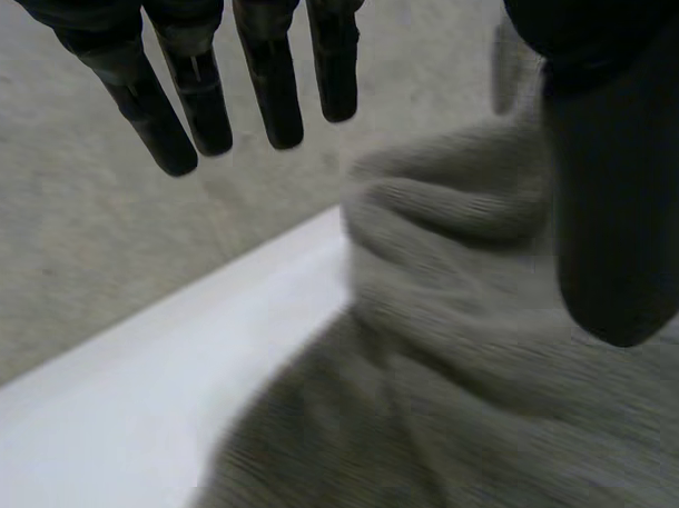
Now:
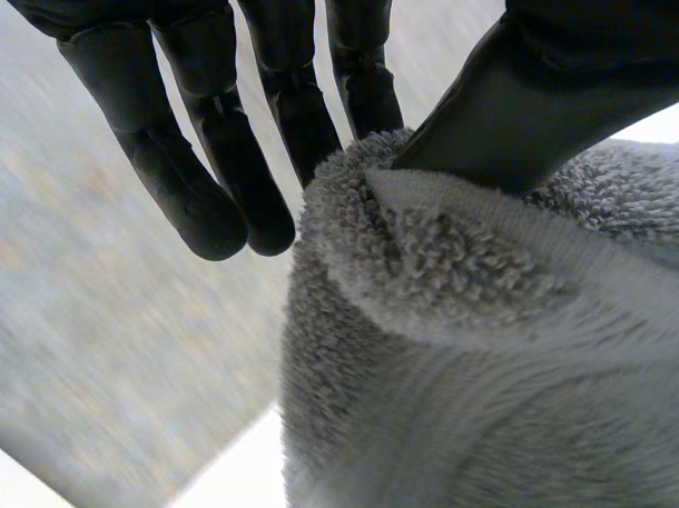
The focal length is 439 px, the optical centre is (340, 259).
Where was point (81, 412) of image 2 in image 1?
out of view
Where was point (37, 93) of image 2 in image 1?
out of view
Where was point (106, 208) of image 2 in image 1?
out of view
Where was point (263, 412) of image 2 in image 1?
[10, 378]
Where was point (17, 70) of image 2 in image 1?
out of view
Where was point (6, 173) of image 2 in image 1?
out of view
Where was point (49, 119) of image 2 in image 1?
out of view
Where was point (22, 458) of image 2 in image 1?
out of view
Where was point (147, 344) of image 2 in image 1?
out of view
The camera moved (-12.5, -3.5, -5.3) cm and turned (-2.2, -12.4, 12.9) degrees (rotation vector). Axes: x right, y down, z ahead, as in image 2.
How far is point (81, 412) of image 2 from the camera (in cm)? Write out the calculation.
In image 1: out of view, so can't triangulate
Estimated depth ≈ 59.3 cm
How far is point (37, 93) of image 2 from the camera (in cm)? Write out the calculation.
In image 1: out of view, so can't triangulate
Estimated depth ≈ 55.3 cm
